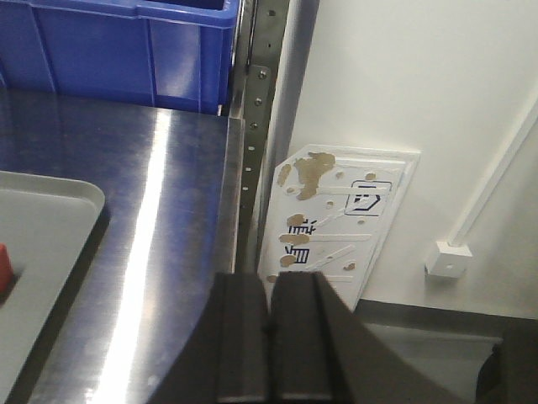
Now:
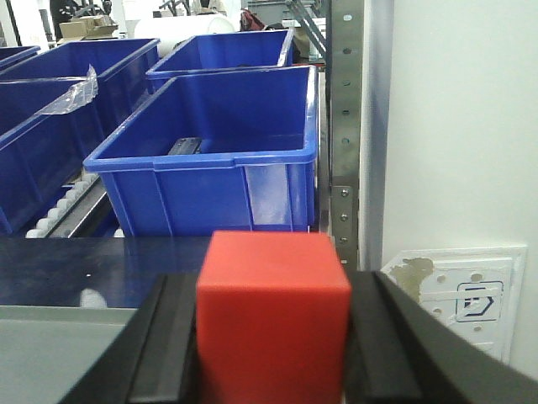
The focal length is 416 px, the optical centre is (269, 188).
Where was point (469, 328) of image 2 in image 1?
[354, 221]
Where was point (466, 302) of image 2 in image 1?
[357, 198]
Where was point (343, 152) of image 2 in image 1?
[267, 27]
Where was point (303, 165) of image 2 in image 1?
[221, 31]
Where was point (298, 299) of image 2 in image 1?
moved
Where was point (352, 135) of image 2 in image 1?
[279, 8]
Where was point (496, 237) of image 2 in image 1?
[396, 141]
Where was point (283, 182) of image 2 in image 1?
[195, 48]
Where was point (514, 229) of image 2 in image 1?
[413, 135]
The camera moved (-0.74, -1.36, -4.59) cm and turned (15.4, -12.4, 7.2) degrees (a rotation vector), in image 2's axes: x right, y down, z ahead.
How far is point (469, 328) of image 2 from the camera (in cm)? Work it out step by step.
Match in image 1: (354, 221)
Lens distortion: small
Without the rotation = (354, 221) rotated by (-15.4, 12.4, -7.2) degrees = (474, 327)
Disparity in x = 474 − 469 = 5 px, too small to triangulate
Depth by eye ≈ 87.9 cm
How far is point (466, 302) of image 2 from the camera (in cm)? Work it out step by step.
Match in image 1: (357, 198)
Lens distortion: small
Without the rotation = (357, 198) rotated by (-15.4, 12.4, -7.2) degrees = (472, 300)
Disparity in x = 472 − 466 = 6 px, too small to triangulate
Depth by eye ≈ 85.7 cm
